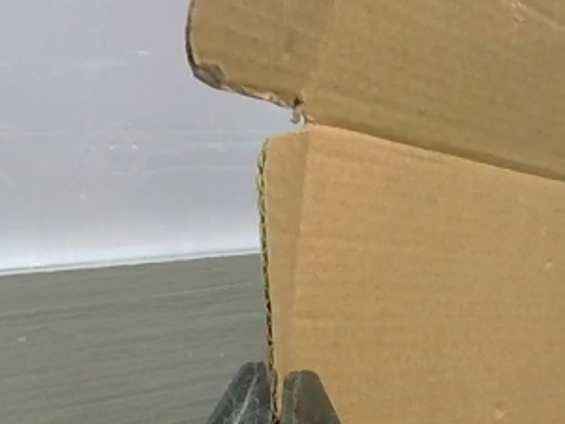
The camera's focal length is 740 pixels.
Depth to the lid at x=503, y=312, please. [inches]
8.6

Does pixel x=87, y=156 appear closer to the camera than pixel x=350, y=186 in this picture? Reply YES or NO.
NO.

Please determine how far apart the lid at x=503, y=312 and pixel x=250, y=113 are. [inches]
15.0

what is distance of pixel x=290, y=156 to the camera
[inches]
6.7

How far away does pixel x=250, y=113 sit from the point where this was shot? [inches]
22.6

Check which of pixel x=522, y=79 and pixel x=72, y=160 is farther from the camera.
pixel x=72, y=160

